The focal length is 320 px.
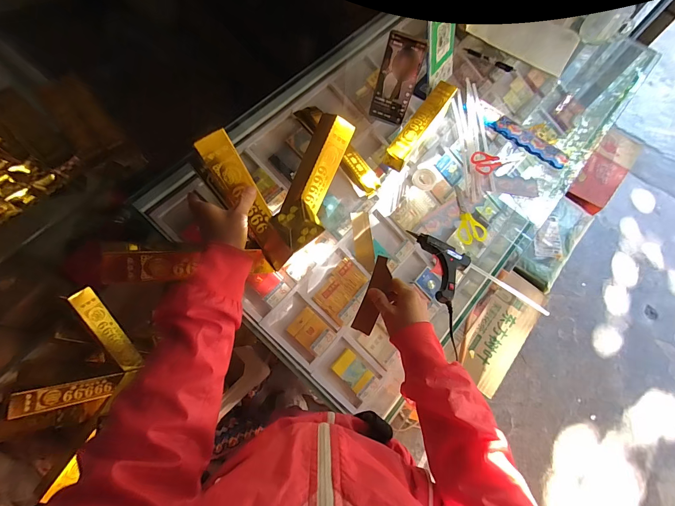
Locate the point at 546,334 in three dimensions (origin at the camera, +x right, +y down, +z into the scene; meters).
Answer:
(0.886, 0.345, 1.345)

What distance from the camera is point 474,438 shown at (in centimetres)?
33.2

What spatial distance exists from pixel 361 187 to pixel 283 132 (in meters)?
0.234

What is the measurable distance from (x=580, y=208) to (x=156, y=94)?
2160mm

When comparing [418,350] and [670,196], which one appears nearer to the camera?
[418,350]

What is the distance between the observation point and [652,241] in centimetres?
149.0

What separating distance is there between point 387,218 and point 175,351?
0.544 m

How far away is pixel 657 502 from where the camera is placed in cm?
110.5

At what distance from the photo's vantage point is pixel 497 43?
0.776 meters

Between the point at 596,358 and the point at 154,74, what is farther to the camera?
the point at 154,74

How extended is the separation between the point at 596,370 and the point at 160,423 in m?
1.567

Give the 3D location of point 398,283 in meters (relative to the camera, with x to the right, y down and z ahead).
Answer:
(0.089, 0.045, 0.467)

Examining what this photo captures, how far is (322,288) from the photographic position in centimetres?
68.3

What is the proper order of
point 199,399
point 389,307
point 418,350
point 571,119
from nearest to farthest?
point 199,399
point 418,350
point 389,307
point 571,119

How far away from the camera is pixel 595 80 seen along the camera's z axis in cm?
94.1

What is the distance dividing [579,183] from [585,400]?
0.855 meters

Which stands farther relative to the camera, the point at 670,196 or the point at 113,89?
the point at 113,89

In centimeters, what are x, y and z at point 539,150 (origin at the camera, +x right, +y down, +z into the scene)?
(43.1, -21.9, 67.6)

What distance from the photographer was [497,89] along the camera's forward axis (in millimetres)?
874

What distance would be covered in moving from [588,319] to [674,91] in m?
1.694

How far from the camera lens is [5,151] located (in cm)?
48.9

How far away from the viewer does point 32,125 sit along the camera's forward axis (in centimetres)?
64.7

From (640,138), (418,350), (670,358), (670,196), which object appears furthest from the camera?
(640,138)
